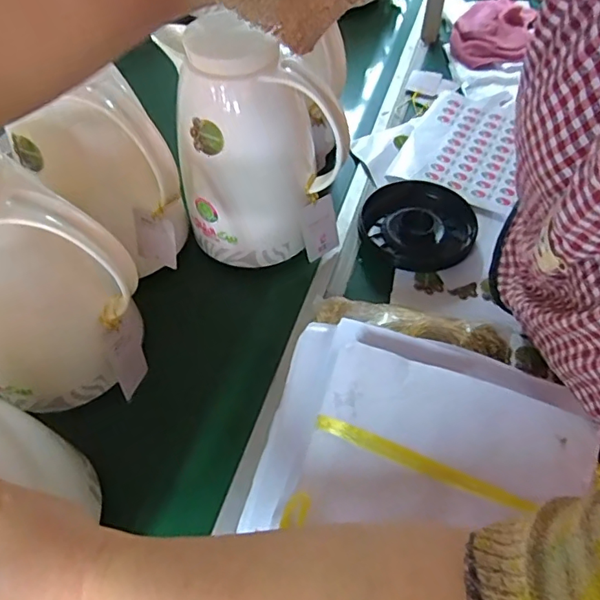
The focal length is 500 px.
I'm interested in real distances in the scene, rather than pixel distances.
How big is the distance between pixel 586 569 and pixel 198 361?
42.8 cm

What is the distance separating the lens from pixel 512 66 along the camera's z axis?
83.7 centimetres

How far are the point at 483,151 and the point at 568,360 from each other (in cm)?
48.1

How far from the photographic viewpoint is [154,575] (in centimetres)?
23.6

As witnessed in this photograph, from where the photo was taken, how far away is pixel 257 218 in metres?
0.539

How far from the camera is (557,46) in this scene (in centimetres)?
26.6

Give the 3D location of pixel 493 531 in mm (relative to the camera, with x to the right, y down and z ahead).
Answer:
(95, 114, 246)

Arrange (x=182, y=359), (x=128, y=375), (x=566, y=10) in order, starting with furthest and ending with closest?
(x=182, y=359), (x=128, y=375), (x=566, y=10)

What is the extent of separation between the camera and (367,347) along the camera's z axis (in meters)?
0.389

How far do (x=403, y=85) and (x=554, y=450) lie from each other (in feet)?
2.202

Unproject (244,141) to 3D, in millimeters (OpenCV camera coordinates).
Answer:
(-54, -153, 480)

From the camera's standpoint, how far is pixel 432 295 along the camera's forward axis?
0.580 metres

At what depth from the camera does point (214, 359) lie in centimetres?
56.1

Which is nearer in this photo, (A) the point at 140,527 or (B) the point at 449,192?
(A) the point at 140,527

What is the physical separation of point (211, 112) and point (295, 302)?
235 millimetres

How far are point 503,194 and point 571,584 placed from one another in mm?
552

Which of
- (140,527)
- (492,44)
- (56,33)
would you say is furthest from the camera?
(492,44)

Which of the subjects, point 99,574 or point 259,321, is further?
point 259,321

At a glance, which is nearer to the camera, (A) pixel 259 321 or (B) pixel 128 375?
(B) pixel 128 375

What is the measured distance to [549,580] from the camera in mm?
203

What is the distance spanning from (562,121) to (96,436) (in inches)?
18.61

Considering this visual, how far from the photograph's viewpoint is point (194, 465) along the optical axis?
19.15 inches

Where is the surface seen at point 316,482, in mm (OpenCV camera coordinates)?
(11, 125, 344)
